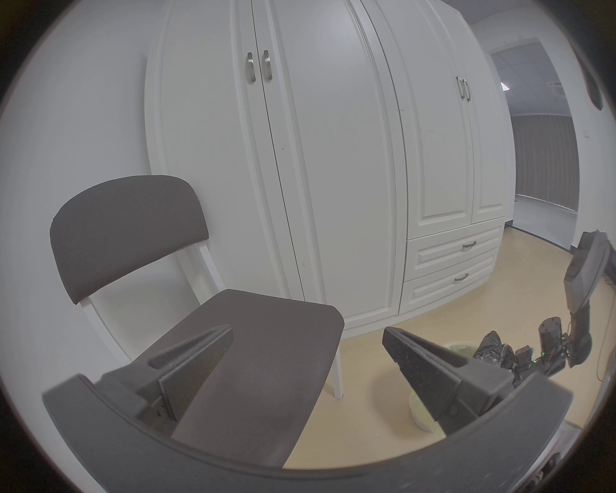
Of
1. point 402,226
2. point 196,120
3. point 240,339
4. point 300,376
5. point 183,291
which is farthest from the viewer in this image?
point 183,291

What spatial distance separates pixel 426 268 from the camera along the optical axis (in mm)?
604

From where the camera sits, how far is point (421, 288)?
64.4cm

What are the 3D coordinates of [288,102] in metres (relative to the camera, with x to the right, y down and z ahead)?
(-0.051, -0.390, 0.360)

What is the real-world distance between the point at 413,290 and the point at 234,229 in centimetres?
73.7

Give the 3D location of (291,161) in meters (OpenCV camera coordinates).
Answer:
(-0.045, -0.232, 0.421)

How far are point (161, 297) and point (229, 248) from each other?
0.430 metres

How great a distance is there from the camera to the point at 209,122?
1.151 ft

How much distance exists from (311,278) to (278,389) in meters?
0.387

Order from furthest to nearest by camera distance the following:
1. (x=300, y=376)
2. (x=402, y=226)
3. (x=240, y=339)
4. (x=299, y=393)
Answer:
(x=402, y=226)
(x=240, y=339)
(x=300, y=376)
(x=299, y=393)

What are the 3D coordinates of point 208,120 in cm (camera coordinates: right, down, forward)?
(-27.5, -35.2, 34.7)

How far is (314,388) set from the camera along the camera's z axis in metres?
0.184

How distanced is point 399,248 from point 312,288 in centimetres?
34.5

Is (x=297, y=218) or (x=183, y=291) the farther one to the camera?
(x=183, y=291)

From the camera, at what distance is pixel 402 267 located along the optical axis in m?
0.587

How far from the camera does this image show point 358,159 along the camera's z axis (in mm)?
435

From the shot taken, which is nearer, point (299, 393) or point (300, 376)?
point (299, 393)

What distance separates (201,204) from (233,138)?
20.9cm

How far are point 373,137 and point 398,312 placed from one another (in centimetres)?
71.4

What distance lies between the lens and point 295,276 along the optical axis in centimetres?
54.6

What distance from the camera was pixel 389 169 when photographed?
453 millimetres

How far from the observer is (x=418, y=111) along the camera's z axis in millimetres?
388

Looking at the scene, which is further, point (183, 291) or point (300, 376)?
point (183, 291)
